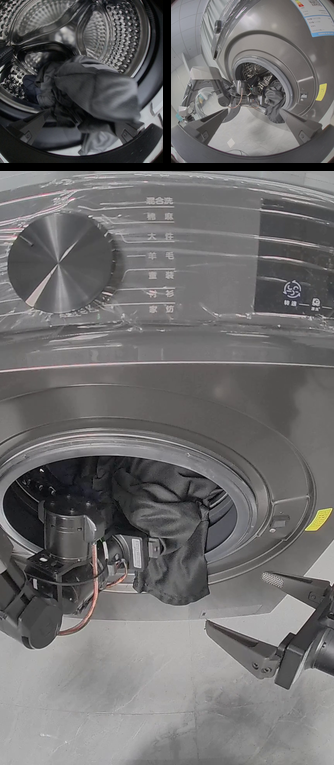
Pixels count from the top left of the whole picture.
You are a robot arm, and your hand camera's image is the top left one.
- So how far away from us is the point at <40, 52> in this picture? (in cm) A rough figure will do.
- 18 cm
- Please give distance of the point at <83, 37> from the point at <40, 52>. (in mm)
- 199 mm
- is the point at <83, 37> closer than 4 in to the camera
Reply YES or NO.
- NO
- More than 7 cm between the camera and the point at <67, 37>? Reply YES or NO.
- YES
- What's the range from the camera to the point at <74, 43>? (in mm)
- 194 mm
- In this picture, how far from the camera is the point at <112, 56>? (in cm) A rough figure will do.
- 27 cm
